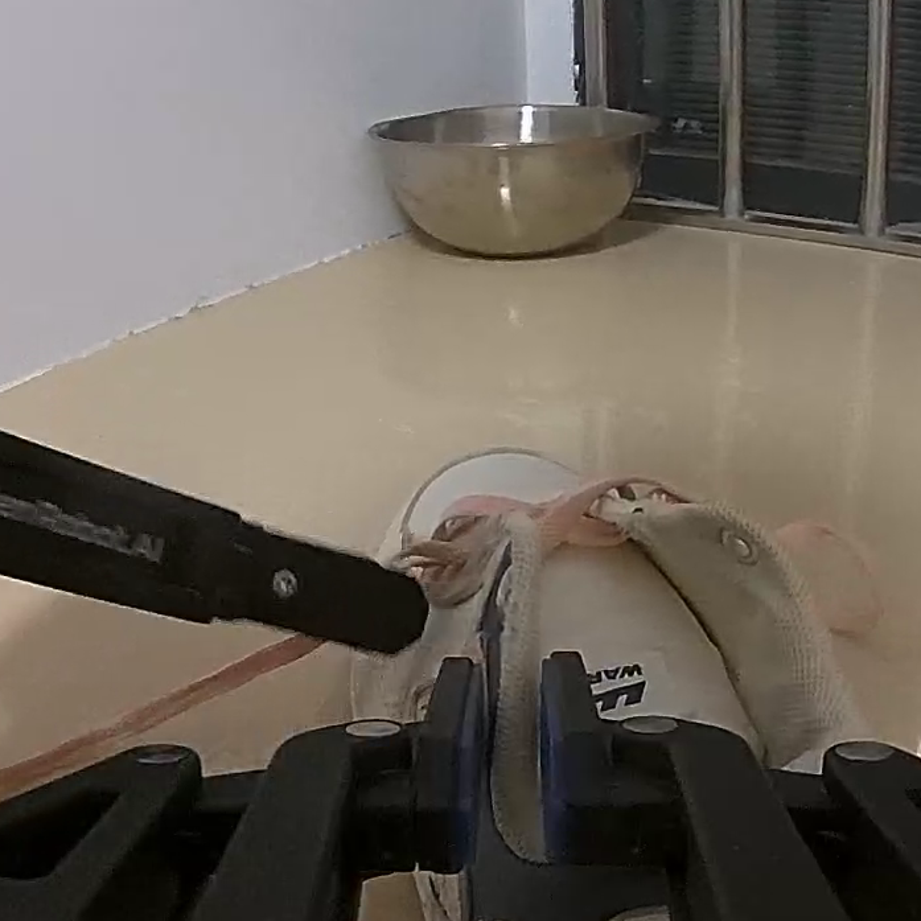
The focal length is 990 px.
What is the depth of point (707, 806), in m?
0.081
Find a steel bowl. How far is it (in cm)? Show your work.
Pixel: (534, 177)
Edges: (387, 180), (637, 180)
Apparent span = 637 - 387 = 250 px
Actual span ≈ 19.4 cm
Depth = focal length × actual span / apparent span = 990 × 19.4 / 250 = 76.8 cm
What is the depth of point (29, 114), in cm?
50.8
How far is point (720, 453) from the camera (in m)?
0.444
